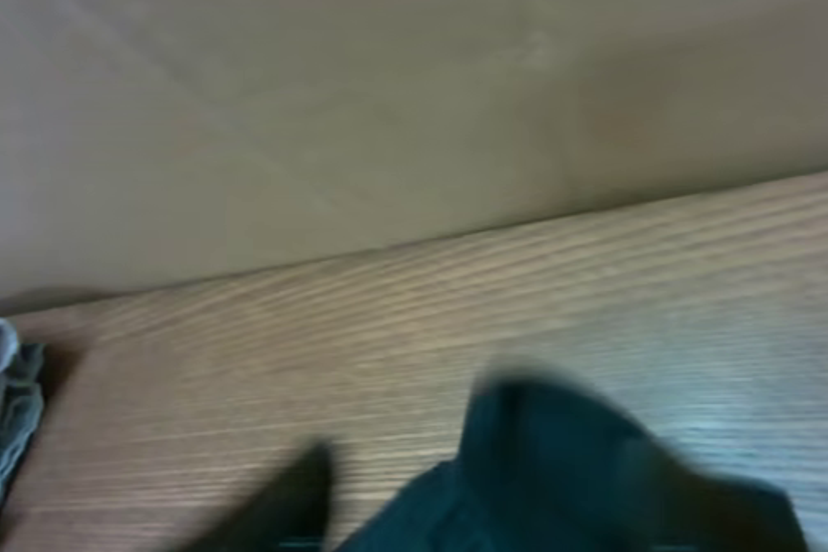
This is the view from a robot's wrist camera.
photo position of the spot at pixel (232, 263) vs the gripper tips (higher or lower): Higher
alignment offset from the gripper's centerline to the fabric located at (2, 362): Left by 34.1 cm, down by 14.3 cm
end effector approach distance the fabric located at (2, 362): 23.6 cm
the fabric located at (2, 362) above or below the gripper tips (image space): Above
